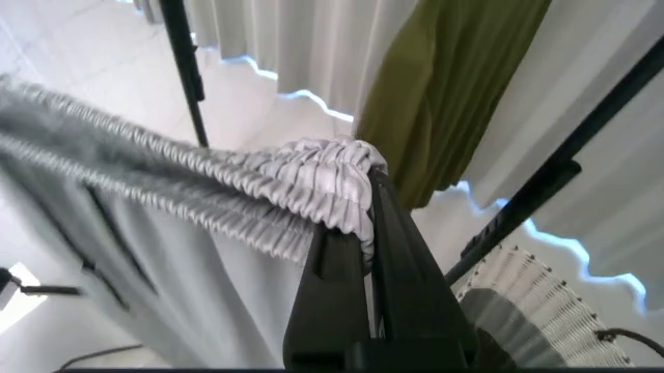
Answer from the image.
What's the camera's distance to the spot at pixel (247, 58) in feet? ~5.5ft
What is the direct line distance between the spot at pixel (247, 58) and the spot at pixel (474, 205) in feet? ~4.1ft
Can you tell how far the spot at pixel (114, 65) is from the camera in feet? ~5.1ft
